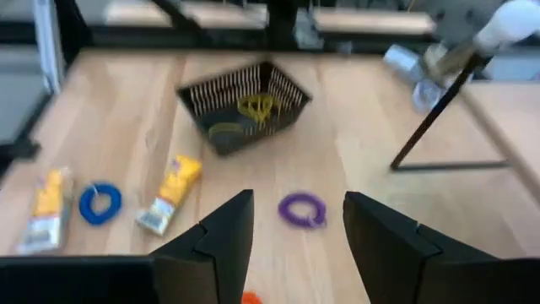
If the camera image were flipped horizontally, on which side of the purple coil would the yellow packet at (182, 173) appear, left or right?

Right

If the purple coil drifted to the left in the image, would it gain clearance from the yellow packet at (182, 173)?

No

